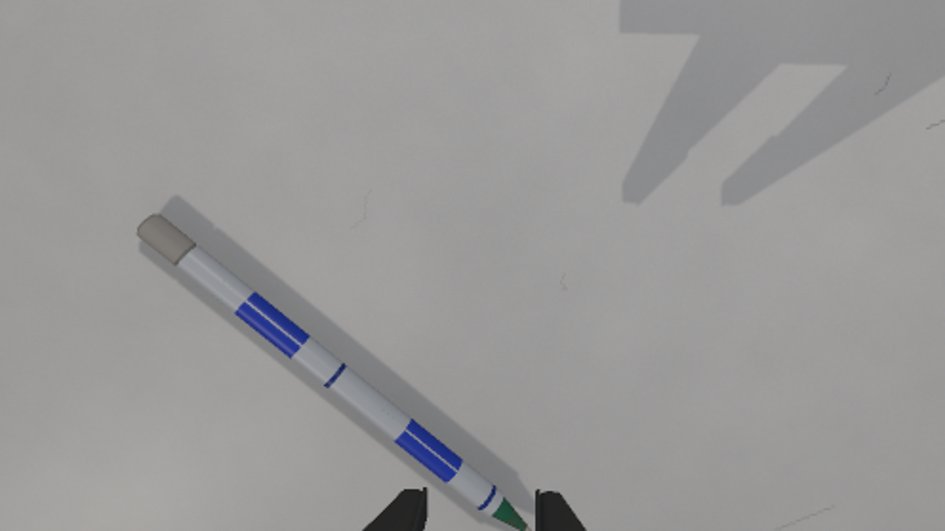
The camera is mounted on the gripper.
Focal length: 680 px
closest to claw, point <824, 330> or the pen at <326, 368>	The pen at <326, 368>
point <433, 99> offset above or below gripper aim (wrist camera)	81 mm up
point <433, 99> lateral position vs fingertips	17 mm to the left
L/R offset from the fingertips to point <665, 497>	52 mm to the right
